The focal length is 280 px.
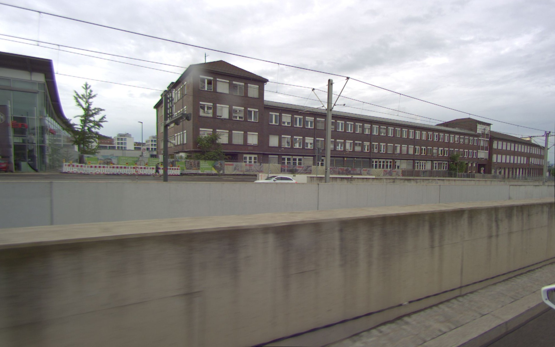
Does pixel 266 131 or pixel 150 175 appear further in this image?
pixel 266 131

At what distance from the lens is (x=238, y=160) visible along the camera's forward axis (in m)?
47.0

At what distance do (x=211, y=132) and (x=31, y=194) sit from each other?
3647 centimetres

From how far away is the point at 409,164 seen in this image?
72.7 metres

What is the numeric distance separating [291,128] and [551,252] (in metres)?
49.4

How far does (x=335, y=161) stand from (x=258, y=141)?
61.1 ft

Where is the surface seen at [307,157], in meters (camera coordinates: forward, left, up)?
(55.72, -5.55, 3.44)

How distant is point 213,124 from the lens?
1754 inches

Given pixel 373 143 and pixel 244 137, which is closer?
pixel 244 137

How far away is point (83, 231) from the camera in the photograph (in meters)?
9.20

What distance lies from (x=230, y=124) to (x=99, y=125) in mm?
18963

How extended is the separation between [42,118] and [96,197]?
33.8m

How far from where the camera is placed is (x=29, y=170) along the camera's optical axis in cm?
3323

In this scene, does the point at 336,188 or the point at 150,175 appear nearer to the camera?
the point at 336,188

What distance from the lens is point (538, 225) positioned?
4388 millimetres

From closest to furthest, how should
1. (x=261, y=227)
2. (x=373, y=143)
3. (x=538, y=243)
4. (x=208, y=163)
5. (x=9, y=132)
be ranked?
(x=538, y=243) < (x=261, y=227) < (x=9, y=132) < (x=208, y=163) < (x=373, y=143)

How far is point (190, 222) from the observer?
1089cm

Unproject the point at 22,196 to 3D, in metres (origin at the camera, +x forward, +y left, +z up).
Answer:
(8.40, 7.59, -0.58)

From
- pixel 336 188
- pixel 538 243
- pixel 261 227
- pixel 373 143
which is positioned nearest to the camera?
pixel 538 243

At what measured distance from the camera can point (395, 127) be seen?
69.3 metres

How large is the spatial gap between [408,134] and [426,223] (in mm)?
76493

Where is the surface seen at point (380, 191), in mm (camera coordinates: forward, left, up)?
(16348, -5779, -862)

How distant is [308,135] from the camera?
55513 millimetres
